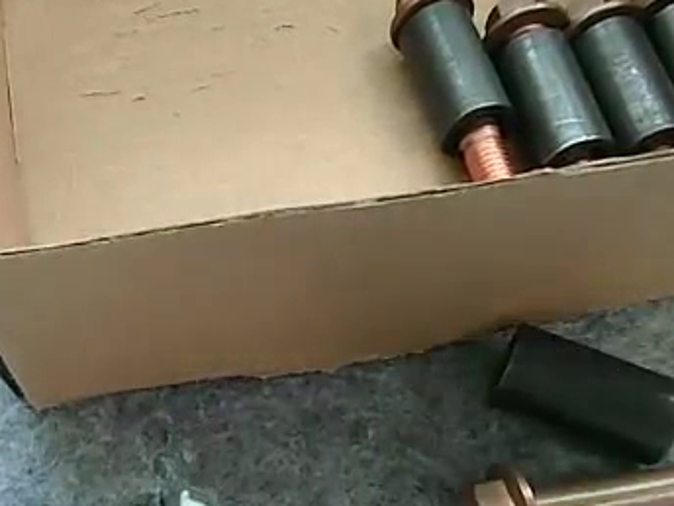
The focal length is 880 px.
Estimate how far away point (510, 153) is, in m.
0.19
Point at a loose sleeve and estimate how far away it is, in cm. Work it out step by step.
Pixel: (590, 389)
Edges: (576, 436), (606, 354)
Span in the image = sqrt((606 - 576)^2 + (436 - 354)^2) = 87 px
Real span: about 1.7 cm
Depth = focal length * real span / span in the image = 880 * 1.7 / 87 = 17.2 cm
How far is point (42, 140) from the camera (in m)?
0.21
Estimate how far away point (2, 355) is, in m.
0.16
